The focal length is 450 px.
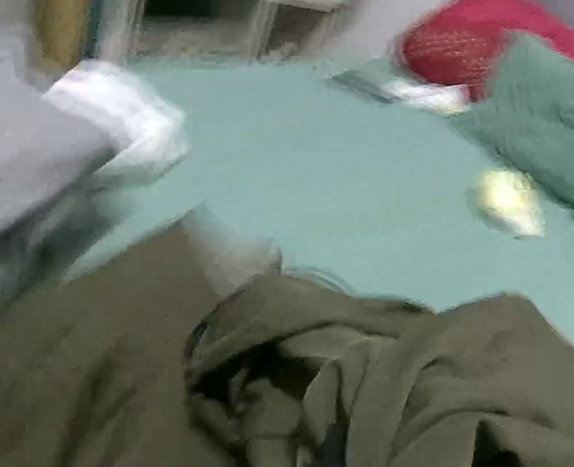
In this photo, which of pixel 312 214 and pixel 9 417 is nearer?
pixel 9 417

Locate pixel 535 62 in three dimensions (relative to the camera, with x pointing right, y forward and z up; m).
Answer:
(0.526, 0.839, 0.409)

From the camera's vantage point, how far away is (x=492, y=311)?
124 millimetres

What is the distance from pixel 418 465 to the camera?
0.266ft

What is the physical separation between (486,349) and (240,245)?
0.933 feet

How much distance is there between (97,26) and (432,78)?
107.5 centimetres

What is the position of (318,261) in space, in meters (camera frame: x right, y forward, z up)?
(0.027, 0.385, -0.024)

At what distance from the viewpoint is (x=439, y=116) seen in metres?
0.96

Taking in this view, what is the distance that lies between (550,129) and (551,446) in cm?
83.1

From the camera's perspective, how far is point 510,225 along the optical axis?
52.3 centimetres

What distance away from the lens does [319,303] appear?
0.16 m

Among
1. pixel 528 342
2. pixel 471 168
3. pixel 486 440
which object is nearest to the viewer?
pixel 486 440

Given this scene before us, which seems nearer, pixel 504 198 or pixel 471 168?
pixel 504 198

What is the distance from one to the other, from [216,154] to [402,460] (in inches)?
18.72

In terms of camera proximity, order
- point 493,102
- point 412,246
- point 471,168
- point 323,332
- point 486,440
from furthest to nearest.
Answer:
point 493,102 → point 471,168 → point 412,246 → point 323,332 → point 486,440

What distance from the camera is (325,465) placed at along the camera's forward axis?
0.09 meters

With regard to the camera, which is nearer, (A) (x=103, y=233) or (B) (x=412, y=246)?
(A) (x=103, y=233)

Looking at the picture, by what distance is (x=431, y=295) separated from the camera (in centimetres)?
37.7

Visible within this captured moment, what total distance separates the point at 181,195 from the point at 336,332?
0.32 m

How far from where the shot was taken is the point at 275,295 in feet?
0.55

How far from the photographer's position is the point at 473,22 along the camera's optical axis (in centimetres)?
102.6

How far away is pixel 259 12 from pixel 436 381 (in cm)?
165.9

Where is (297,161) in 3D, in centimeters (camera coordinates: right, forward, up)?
(1.2, 55.0, 8.9)
